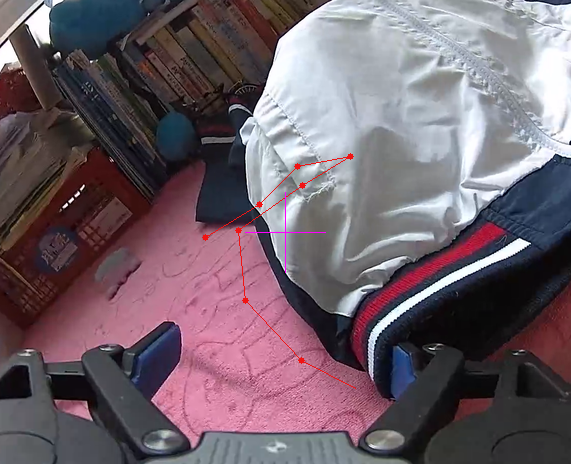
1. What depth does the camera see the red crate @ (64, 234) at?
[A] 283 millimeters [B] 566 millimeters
[B] 566 millimeters
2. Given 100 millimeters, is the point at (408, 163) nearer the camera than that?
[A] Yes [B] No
[B] No
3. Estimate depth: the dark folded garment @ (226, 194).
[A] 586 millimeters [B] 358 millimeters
[B] 358 millimeters
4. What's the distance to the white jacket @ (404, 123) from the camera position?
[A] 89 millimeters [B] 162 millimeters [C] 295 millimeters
[B] 162 millimeters
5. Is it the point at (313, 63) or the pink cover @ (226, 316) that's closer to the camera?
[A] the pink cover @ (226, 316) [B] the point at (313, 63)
[B] the point at (313, 63)
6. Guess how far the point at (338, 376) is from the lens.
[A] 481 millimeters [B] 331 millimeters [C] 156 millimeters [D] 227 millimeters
[C] 156 millimeters
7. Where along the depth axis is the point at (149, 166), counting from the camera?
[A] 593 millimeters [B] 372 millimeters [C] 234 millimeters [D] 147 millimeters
[A] 593 millimeters
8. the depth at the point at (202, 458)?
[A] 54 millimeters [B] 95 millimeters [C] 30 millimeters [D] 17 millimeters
[A] 54 millimeters
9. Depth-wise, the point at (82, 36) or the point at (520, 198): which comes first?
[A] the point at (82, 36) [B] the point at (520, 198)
[B] the point at (520, 198)
